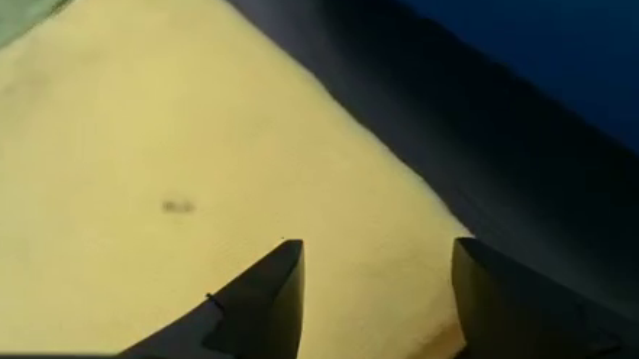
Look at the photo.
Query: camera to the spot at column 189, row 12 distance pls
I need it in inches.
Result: 9 inches.
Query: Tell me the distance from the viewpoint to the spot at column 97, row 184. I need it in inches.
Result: 7 inches.
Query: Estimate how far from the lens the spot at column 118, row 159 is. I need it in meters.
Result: 0.19 meters.
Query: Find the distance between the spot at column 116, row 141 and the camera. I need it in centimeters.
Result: 20 centimeters.
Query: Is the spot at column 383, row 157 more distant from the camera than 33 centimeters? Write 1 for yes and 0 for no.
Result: 0
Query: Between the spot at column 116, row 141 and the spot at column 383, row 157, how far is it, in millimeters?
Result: 117 millimeters.
